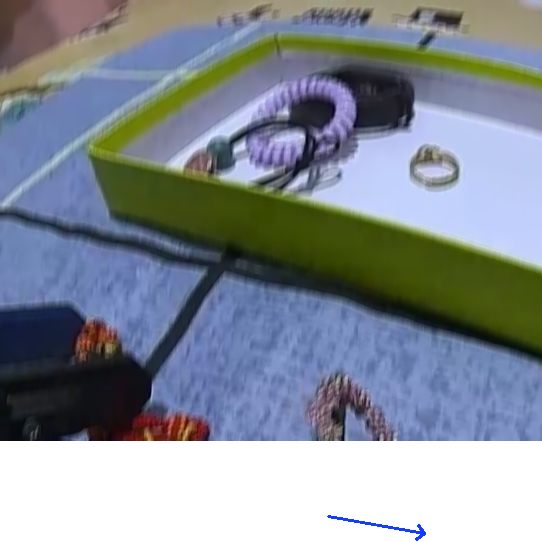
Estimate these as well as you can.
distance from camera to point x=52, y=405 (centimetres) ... 10.5
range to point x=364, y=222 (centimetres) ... 14.1
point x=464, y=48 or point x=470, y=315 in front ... point x=470, y=315
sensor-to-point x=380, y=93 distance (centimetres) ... 26.3
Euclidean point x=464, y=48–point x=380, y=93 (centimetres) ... 12.6
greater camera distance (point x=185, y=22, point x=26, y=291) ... point x=185, y=22
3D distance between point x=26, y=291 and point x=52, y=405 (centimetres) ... 10.4
